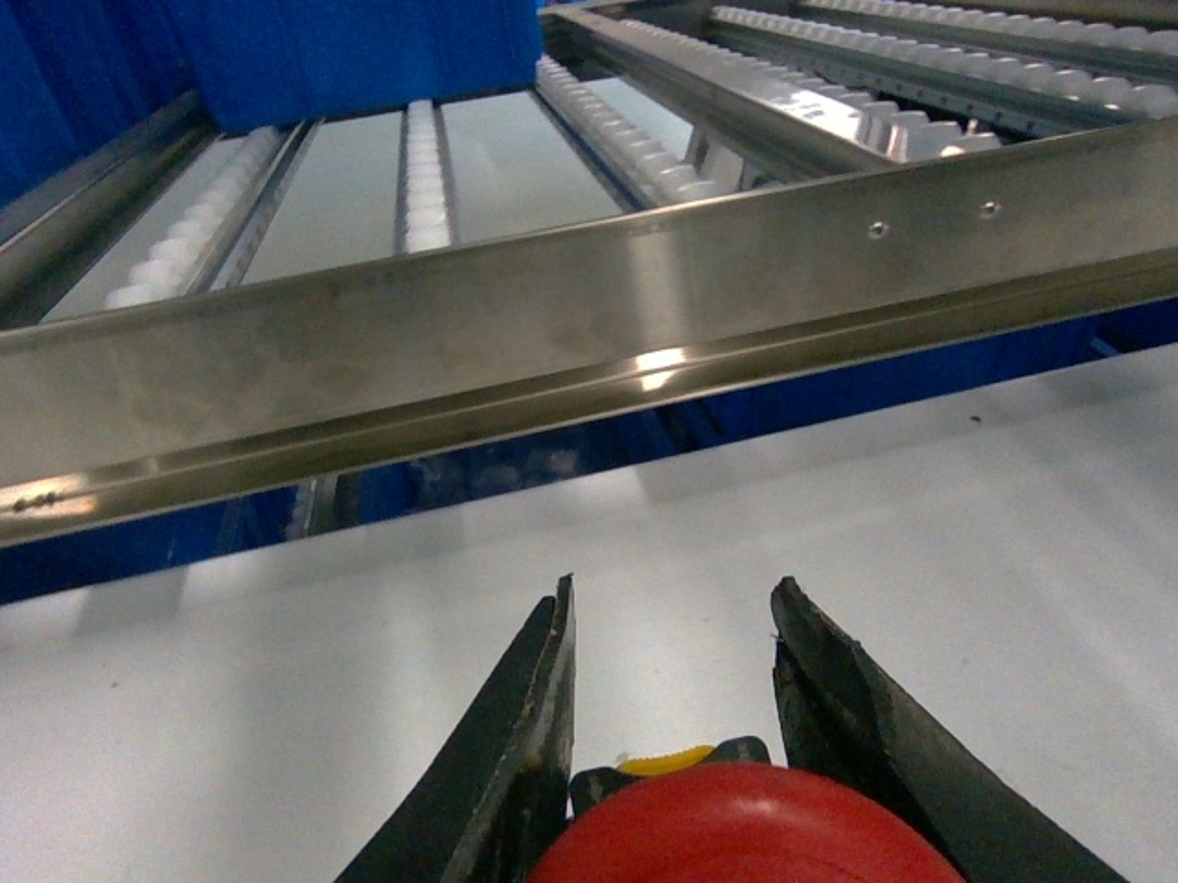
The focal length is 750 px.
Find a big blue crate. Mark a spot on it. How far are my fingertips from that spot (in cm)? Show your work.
Where the fingertips would meet: pixel (668, 629), depth ≈ 10.0 cm
Big blue crate: pixel (277, 63), depth ≈ 66.0 cm
Forward = object depth − fingertip depth = 66.0 − 10.0 = 56.0 cm
Right of the fingertips ≈ -29.8 cm
Down from the fingertips ≈ -37.7 cm
Straight-line distance = √(forward² + right² + down²) = √(56.0² + (-29.8)² + (-37.7)²) = 73.8 cm
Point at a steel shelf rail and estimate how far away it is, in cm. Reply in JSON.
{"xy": [173, 403], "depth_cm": 30.4}
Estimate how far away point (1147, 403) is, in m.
0.455
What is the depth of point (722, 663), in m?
0.353
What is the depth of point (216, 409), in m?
0.309
